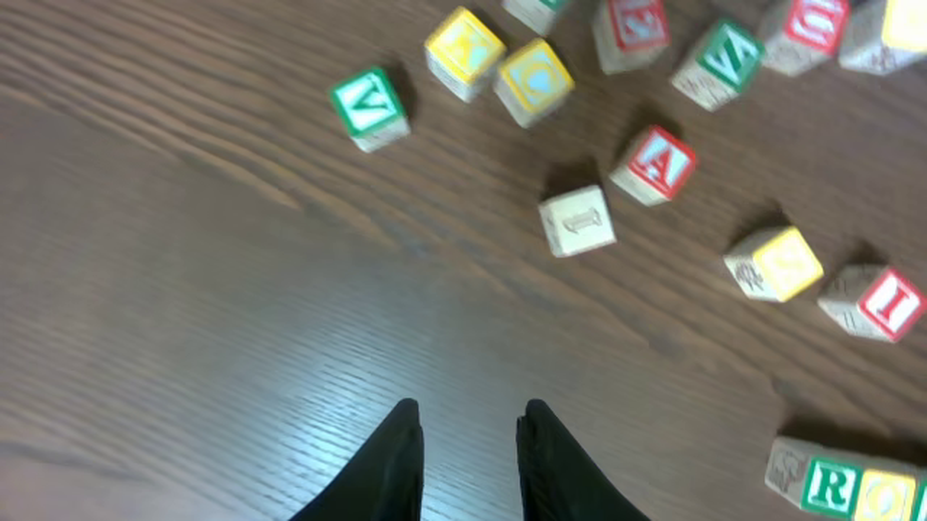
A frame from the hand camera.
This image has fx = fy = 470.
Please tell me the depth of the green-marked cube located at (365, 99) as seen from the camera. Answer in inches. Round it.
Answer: Roughly 10 inches from the viewpoint.
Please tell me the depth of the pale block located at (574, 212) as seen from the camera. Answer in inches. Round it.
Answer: Roughly 10 inches from the viewpoint.
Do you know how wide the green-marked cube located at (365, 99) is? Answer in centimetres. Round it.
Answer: I'd put it at 3 centimetres.
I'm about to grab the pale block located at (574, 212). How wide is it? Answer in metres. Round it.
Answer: Around 0.03 metres, I'd say.
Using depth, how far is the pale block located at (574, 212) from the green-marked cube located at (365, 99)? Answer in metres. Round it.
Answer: About 0.12 metres, straight-line.
